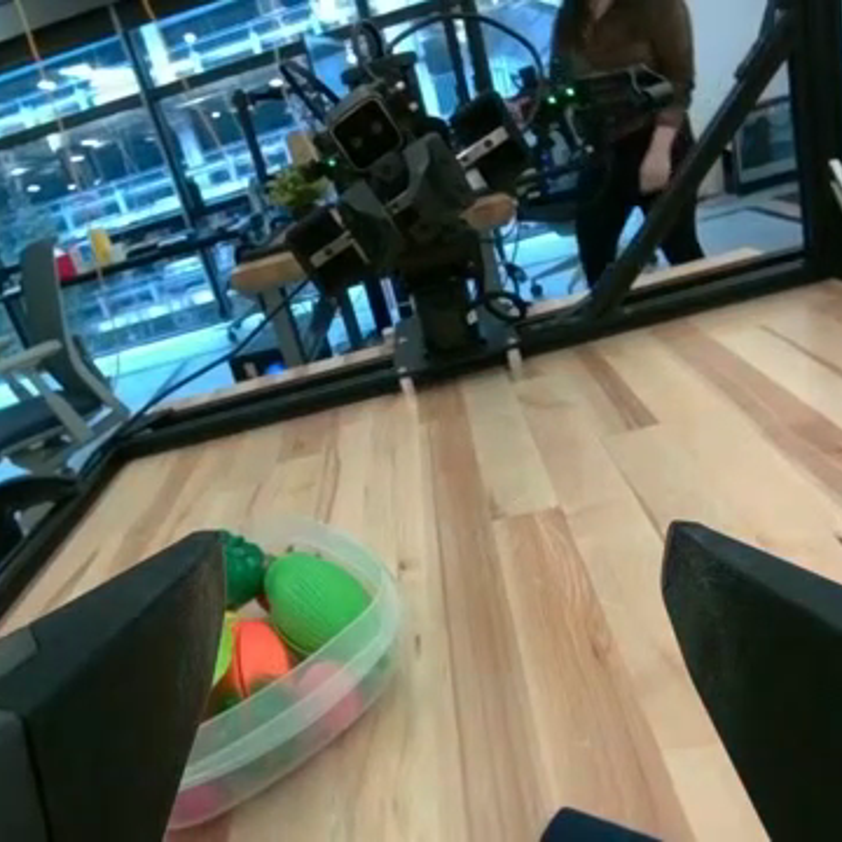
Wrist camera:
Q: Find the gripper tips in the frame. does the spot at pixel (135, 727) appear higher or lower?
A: lower
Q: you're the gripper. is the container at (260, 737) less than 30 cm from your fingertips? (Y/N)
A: Y
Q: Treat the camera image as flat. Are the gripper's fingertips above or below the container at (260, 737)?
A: above
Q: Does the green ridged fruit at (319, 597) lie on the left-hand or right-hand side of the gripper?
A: left
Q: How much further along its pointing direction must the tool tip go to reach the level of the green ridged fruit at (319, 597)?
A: 0.223 m
